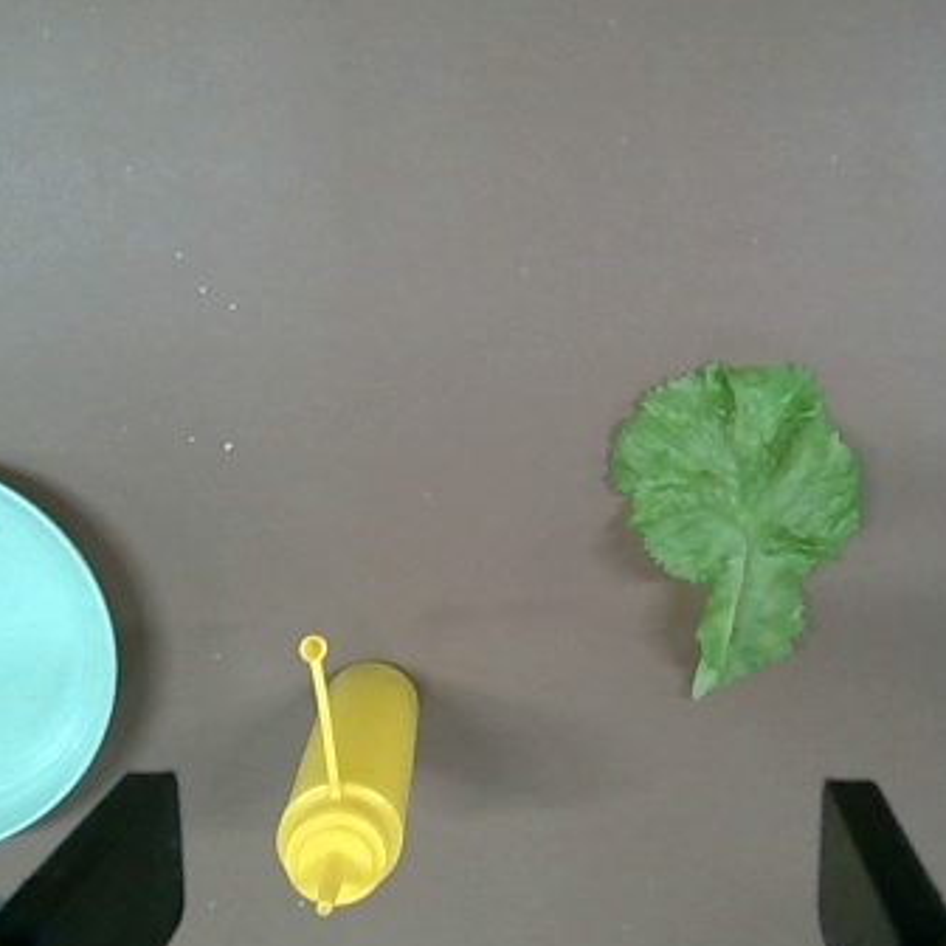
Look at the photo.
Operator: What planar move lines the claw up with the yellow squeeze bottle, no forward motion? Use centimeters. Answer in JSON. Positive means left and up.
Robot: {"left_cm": 7.7, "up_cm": -12.2}
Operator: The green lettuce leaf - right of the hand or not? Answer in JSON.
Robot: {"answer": true}
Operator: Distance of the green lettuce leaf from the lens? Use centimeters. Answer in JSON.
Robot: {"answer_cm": 54.0}
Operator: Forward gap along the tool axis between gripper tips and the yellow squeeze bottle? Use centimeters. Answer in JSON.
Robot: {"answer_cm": 22.8}
